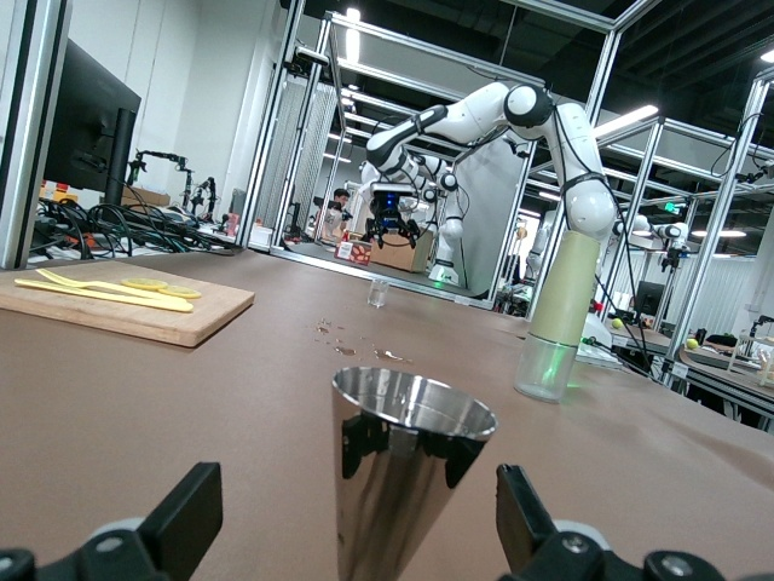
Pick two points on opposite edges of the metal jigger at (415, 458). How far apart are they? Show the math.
Actual span: about 6.4 cm
Opposite edges: (414, 375), (418, 547)
Span in the image = sqrt((418 - 414)^2 + (547 - 375)^2) = 172 px
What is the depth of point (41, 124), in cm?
55.1
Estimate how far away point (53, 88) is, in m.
0.556
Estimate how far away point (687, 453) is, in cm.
55.5
